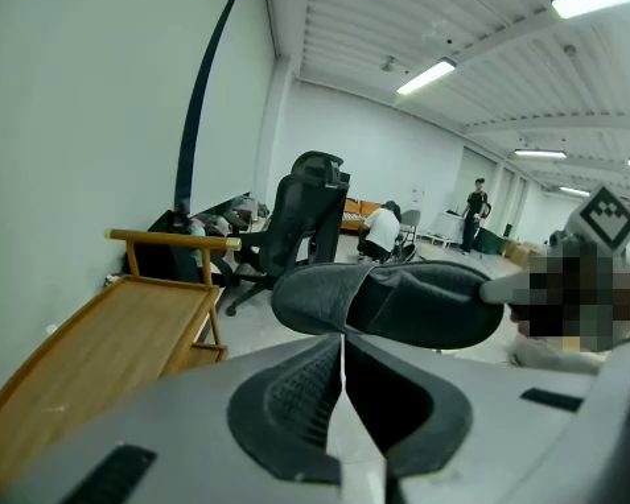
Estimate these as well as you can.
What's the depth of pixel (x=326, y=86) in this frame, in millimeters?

Roughly 3012 millimeters.

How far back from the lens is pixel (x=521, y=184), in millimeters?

Estimated at 3880 millimeters.

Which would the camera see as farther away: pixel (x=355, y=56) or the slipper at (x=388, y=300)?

The farther one is pixel (x=355, y=56).

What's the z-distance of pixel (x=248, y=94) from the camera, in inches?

Somewhere near 64.4 inches.

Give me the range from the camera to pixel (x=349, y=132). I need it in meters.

Depth: 3.413 meters.

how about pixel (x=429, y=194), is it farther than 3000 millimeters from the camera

yes

